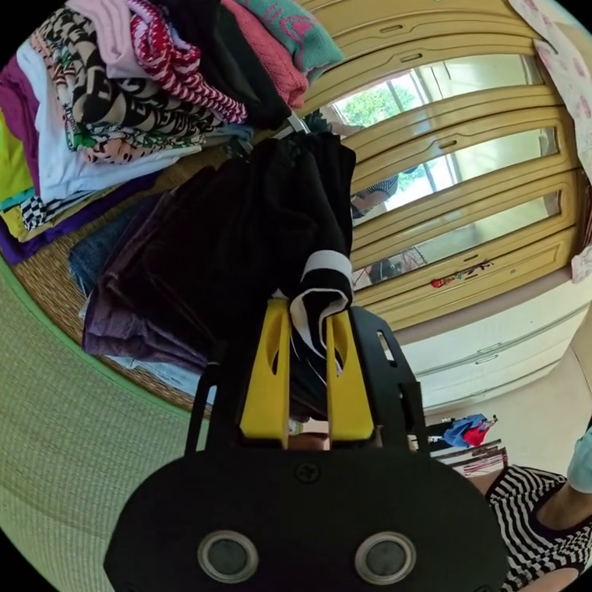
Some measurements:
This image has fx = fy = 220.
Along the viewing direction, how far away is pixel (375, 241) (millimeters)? 968 millimeters
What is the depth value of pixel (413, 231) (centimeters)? 91.7 centimeters
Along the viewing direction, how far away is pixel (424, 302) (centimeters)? 121.4 centimeters
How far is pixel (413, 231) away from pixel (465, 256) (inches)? 16.3 inches
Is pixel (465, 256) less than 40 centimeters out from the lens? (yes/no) No
